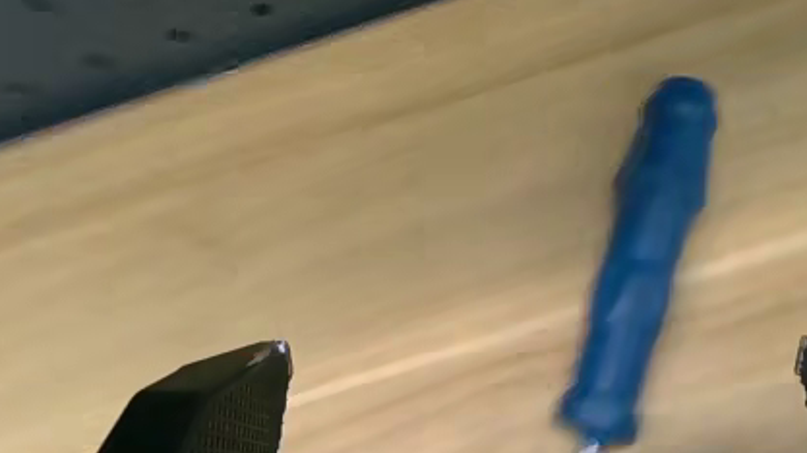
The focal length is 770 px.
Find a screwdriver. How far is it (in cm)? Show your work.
Position in the image: (664, 173)
Edge pixels: (558, 407), (637, 427)
Span in pixels = √((637 − 558)² + (427 − 407)²) = 81 px
Actual span ≈ 1.8 cm
Depth = focal length × actual span ÷ span in pixels = 770 × 1.8 ÷ 81 = 17.1 cm
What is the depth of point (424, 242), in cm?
19.3
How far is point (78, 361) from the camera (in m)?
0.20
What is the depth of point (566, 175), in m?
0.19
